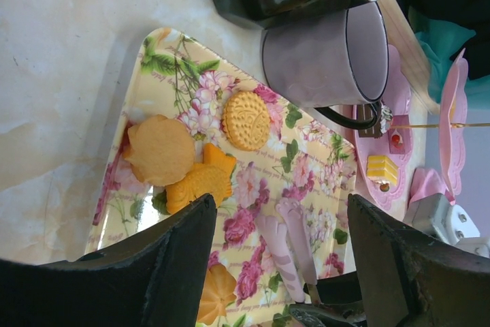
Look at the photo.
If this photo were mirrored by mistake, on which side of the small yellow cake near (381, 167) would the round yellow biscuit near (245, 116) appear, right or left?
Right.
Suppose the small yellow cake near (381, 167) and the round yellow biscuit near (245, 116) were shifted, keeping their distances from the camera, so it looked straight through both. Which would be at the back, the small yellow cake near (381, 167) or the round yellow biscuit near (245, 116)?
The small yellow cake.
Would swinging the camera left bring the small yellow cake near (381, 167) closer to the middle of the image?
No.
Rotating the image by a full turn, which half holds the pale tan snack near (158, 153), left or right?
Left.
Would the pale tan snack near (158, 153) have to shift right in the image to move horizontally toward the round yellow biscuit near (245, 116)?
Yes.
